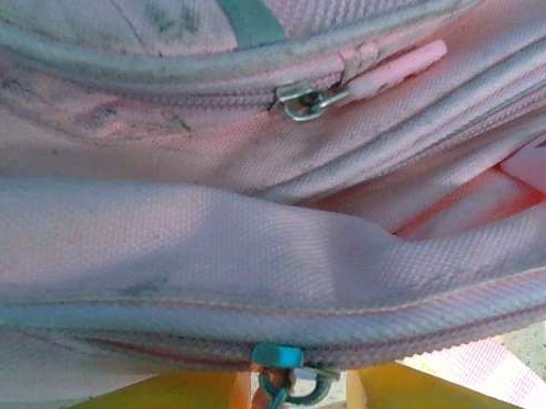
the big soft pink fabric backpack near (355, 159) sideways correction	Right by 0.011 m.
the big soft pink fabric backpack near (355, 159) vertical displacement from end effector boresight, wrist camera	Up by 0.043 m.
fingertip approach offset of the big soft pink fabric backpack near (355, 159)	0.017 m.
